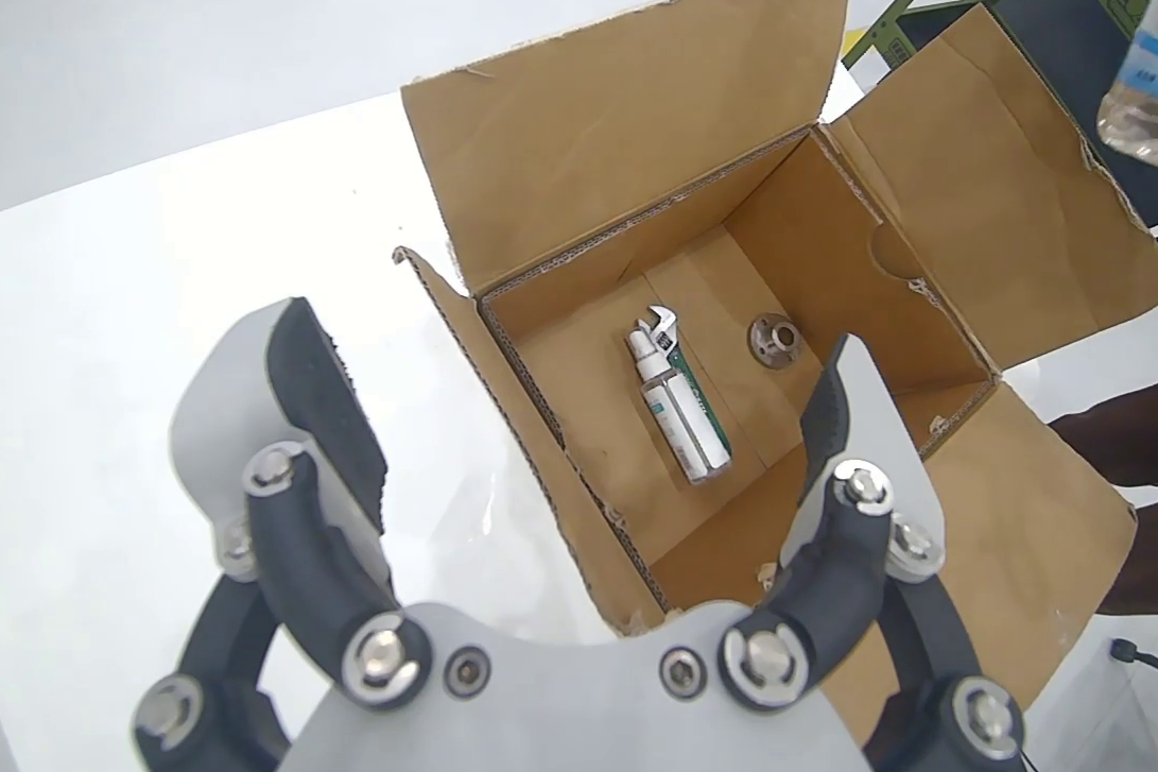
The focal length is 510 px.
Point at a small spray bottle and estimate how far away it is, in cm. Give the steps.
Pixel: (668, 393)
Opposite edges: (631, 331), (713, 475)
Size in pixels = sqrt((713 - 631)^2 + (475 - 331)^2) = 166 px
Actual size ≈ 13.9 cm
Distance from the camera = focal length * actual size / size in pixels = 510 * 13.9 / 166 = 42.7 cm
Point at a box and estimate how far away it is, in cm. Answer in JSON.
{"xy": [625, 164], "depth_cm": 30.1}
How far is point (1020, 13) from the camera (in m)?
1.033
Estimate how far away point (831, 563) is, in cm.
7.1
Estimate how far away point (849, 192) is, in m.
0.393
